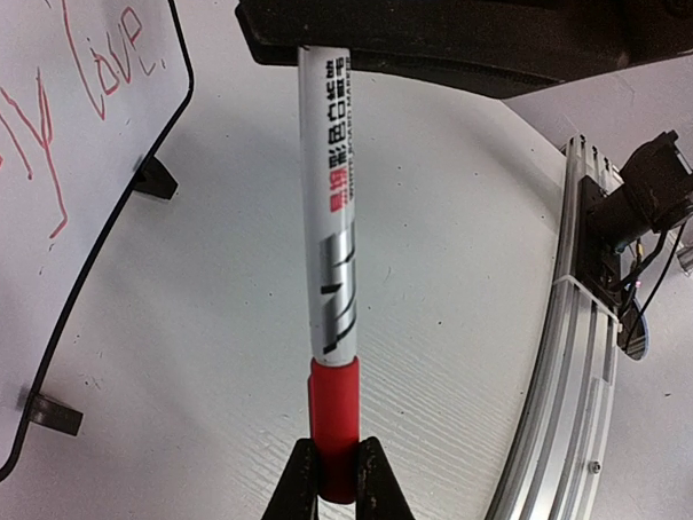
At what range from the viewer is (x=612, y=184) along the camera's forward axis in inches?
19.40

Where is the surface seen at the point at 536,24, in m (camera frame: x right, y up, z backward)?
(0.037, 0.046, -0.060)

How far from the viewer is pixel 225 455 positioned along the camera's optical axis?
7.23 inches

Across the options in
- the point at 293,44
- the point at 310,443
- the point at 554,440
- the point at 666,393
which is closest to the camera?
the point at 293,44

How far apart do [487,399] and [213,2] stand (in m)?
0.497

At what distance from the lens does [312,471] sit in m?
0.077

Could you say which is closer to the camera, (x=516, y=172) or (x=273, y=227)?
(x=273, y=227)

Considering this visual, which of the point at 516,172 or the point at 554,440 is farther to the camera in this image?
the point at 516,172

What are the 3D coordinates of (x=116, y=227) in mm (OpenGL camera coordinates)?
(-146, 20, -218)

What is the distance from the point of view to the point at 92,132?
169mm

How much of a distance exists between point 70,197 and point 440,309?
250mm

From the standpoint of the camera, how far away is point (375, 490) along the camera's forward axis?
0.068 metres

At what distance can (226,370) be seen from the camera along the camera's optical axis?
0.676 ft

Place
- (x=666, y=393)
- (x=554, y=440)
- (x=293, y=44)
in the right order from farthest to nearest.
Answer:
(x=666, y=393) → (x=554, y=440) → (x=293, y=44)

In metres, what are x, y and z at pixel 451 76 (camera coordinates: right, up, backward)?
(0.026, 0.046, -0.087)

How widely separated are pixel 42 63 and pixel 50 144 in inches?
1.55

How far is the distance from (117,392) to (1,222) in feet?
0.348

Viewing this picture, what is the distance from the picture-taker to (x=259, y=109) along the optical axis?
0.311m

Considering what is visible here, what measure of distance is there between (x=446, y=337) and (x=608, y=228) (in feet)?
0.867

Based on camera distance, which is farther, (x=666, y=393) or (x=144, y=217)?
(x=666, y=393)

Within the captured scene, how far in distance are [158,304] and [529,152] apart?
0.458 metres

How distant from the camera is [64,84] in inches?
5.52

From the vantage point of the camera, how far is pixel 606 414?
0.915ft
